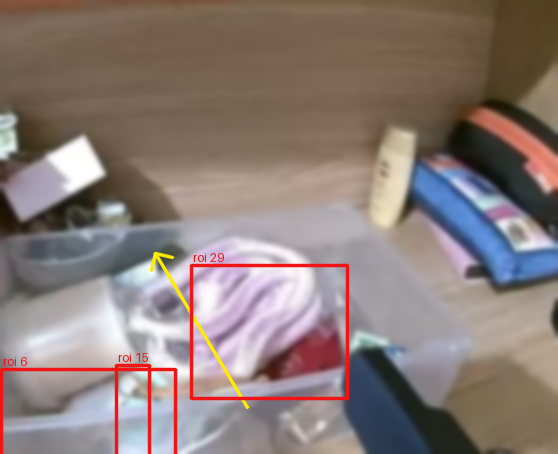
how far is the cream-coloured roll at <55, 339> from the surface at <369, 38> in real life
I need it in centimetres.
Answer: 38.8
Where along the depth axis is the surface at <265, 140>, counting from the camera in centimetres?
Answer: 48.3
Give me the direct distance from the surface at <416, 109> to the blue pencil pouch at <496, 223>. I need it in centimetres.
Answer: 16.3
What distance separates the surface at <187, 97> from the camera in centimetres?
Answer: 43.2
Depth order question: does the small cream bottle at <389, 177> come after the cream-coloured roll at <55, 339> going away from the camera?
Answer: Yes.
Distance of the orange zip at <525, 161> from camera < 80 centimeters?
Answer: Yes.
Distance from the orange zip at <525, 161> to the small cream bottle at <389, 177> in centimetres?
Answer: 13.9
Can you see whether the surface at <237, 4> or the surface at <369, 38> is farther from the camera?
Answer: surface at <369, 38>
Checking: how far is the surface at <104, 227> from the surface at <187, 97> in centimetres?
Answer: 13.6
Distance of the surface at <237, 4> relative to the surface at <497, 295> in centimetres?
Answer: 34.2
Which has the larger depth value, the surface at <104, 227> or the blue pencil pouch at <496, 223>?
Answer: blue pencil pouch at <496, 223>
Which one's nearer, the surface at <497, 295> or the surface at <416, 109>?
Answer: surface at <497, 295>
